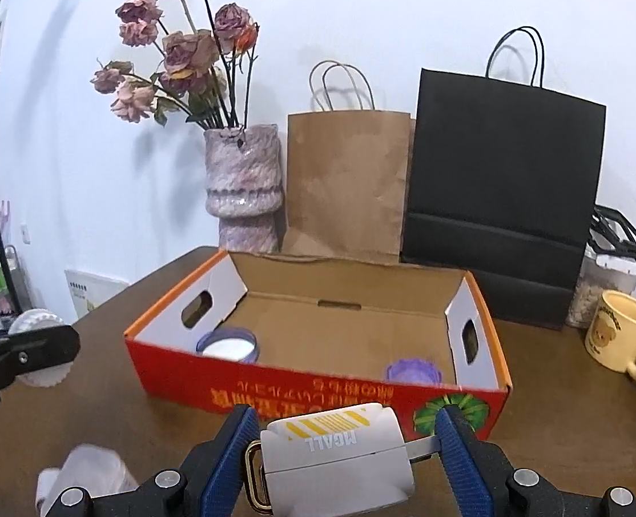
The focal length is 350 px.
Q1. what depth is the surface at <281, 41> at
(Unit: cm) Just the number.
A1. 53.4

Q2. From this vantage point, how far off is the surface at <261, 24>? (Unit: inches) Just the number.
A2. 21.0

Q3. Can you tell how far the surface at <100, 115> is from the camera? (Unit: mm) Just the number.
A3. 749

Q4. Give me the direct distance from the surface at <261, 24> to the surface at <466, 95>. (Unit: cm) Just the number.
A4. 39.4

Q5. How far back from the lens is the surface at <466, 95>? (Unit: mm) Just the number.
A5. 379

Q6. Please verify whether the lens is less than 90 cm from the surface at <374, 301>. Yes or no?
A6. Yes.

